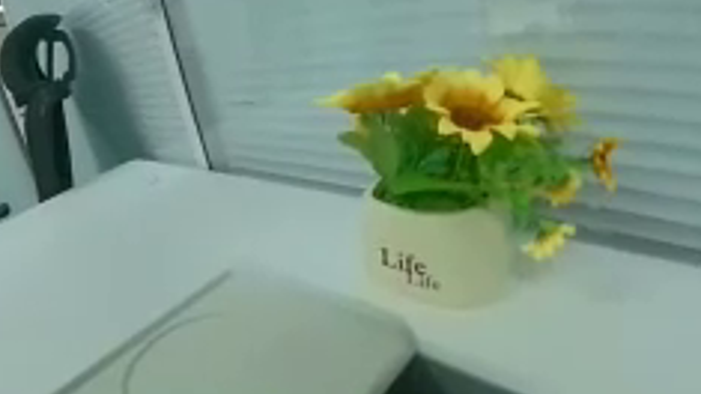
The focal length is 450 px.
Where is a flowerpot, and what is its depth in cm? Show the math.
Position in the image: (439, 258)
Endpoints: (366, 246), (508, 262)
Apparent size = sqrt((508 - 366)**2 + (262 - 246)**2) = 143 px
Real size ~ 10.4 cm
Depth = focal length * real size / apparent size = 450 * 10.4 / 143 = 32.7 cm
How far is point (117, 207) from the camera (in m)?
0.642
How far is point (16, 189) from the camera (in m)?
1.979
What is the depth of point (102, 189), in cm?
73.6
